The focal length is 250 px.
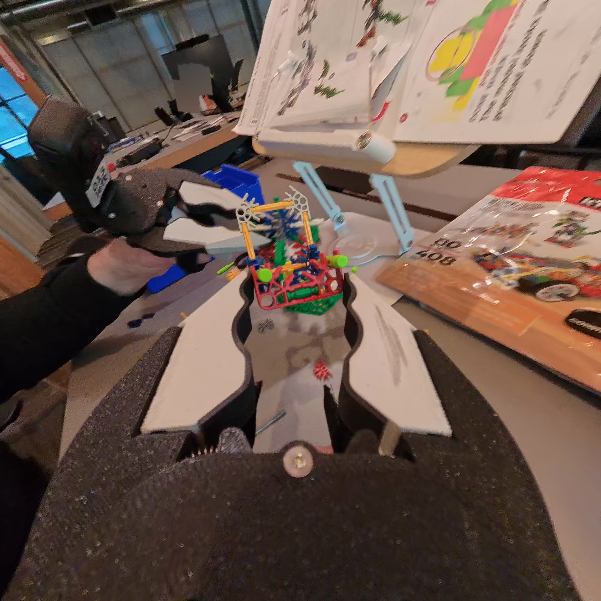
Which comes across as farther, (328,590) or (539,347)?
(539,347)

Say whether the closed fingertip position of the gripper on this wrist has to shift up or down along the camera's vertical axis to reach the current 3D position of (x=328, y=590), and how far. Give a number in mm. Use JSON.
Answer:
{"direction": "down", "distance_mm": 57}

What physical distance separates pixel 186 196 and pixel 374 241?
258 millimetres

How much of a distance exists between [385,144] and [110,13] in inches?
309.53

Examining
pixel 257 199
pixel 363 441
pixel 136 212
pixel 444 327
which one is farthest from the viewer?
pixel 257 199

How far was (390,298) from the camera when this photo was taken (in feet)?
1.001

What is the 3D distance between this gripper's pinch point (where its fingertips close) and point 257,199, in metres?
0.387

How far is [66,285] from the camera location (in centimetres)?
31.3

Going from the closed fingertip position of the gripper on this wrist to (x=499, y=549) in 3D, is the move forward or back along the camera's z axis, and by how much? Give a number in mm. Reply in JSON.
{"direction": "back", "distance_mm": 112}

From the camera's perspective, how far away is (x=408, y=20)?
7.57 inches

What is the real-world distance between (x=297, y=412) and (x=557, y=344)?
0.227 meters

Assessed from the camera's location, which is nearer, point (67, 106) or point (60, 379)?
point (67, 106)

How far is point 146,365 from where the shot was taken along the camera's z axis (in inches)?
3.03

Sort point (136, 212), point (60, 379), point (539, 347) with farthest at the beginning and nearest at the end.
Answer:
1. point (60, 379)
2. point (136, 212)
3. point (539, 347)

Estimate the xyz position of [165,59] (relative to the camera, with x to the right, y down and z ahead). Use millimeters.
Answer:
(-2488, -4438, 4633)

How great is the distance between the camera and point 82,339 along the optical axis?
1.175 ft

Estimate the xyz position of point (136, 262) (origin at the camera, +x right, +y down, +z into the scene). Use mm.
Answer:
(-191, -44, 293)

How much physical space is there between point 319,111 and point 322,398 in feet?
0.912

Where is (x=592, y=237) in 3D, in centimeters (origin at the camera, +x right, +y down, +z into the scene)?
(31.9, -6.9, 27.5)

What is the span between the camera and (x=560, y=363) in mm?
194

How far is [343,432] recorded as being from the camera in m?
0.220

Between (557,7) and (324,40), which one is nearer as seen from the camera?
(557,7)

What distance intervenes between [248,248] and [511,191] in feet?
1.442

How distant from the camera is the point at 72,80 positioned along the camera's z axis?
194.78 inches

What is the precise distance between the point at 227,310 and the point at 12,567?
0.403 meters

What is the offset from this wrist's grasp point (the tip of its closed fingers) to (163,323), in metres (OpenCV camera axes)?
(-0.222, 0.052, 0.255)

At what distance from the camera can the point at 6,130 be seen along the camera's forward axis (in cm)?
417.8
